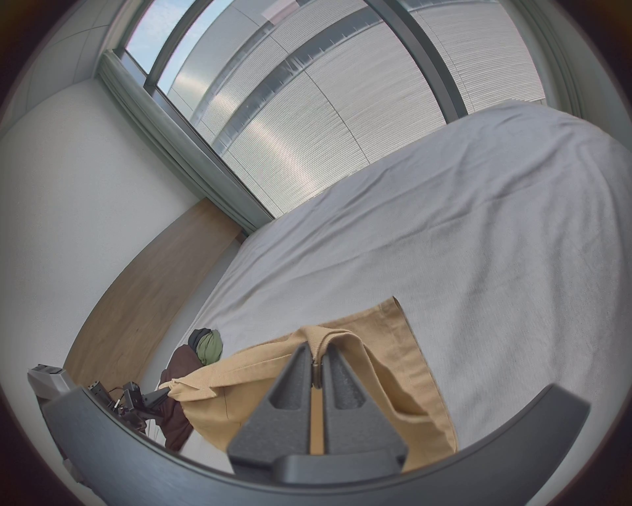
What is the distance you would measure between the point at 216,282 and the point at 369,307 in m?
1.087

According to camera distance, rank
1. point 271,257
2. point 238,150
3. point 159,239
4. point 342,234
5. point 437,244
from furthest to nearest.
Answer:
point 238,150
point 159,239
point 271,257
point 342,234
point 437,244

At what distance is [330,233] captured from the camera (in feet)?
1.648

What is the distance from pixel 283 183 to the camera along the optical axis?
3.646 ft

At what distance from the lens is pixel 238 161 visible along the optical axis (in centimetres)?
105.8

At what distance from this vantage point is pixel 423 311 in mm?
192

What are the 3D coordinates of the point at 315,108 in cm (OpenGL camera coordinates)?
(0.3, 80.4, -77.5)

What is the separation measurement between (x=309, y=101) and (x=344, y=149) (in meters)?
0.339

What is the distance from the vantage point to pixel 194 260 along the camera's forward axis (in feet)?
3.133

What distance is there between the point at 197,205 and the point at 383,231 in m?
1.287

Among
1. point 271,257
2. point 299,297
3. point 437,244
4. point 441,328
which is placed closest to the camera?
point 441,328

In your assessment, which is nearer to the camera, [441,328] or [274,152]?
[441,328]

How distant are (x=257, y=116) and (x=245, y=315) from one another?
3.598 feet

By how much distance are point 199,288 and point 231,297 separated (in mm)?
476

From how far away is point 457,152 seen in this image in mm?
369

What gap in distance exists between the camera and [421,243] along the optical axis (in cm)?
26.8

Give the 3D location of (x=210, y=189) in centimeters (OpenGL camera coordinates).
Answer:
(-76.5, 46.1, -108.6)

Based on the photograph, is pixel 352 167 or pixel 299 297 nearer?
pixel 299 297

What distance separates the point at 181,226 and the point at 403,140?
1470 millimetres

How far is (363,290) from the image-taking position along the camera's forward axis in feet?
0.928

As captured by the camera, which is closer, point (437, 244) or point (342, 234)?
point (437, 244)

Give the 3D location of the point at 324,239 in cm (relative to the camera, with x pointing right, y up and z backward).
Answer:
(2.7, 4.1, -50.0)

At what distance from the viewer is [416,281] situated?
0.751ft
